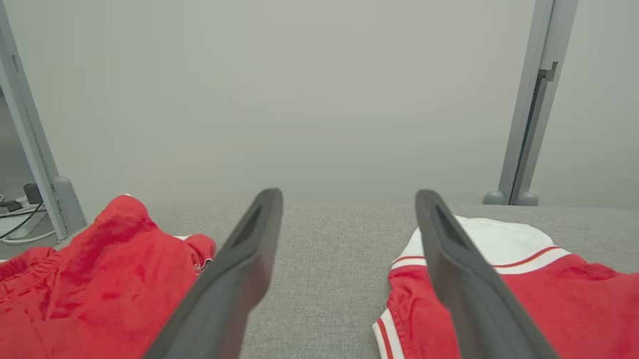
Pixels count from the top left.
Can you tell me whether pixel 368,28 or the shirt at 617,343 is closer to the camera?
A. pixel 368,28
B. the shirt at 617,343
B
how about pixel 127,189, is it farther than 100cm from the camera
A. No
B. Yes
A
